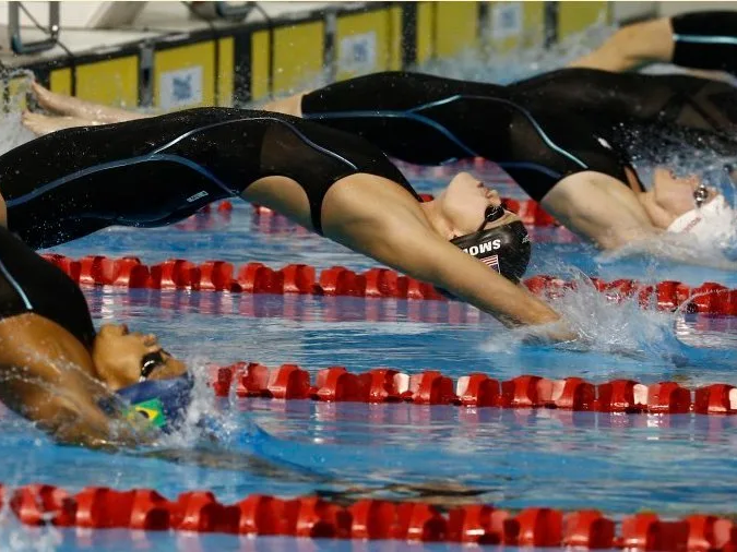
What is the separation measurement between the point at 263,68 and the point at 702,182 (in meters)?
7.17

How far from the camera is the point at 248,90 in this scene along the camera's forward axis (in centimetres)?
1970

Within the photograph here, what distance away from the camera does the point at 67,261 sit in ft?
41.2

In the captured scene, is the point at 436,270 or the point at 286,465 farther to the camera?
the point at 436,270

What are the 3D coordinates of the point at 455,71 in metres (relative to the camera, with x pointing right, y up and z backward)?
(0.57, 1.35, -23.41)

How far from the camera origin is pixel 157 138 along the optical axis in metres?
9.31

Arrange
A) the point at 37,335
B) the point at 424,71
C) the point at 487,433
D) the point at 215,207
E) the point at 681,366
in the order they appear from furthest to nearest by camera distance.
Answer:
the point at 424,71 > the point at 215,207 > the point at 681,366 > the point at 487,433 > the point at 37,335

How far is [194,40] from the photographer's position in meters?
18.8

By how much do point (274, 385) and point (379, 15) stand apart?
13.3m

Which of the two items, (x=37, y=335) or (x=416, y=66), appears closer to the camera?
(x=37, y=335)

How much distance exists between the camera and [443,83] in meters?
12.3

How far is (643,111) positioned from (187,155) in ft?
16.8

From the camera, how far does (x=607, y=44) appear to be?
14.5m

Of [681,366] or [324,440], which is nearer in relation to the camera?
[324,440]

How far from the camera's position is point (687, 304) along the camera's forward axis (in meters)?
12.1

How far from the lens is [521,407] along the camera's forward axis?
30.6 ft

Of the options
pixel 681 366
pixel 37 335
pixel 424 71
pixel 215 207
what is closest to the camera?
pixel 37 335

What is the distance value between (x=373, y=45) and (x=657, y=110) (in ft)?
27.1

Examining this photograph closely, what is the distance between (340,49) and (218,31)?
7.87ft

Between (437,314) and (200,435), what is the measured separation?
14.0 ft

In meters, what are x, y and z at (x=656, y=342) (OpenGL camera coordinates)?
(0.85, -0.20, -10.55)

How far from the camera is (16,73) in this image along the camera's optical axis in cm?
1653

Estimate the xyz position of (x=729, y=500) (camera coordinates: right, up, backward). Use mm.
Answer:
(764, -474, -7526)
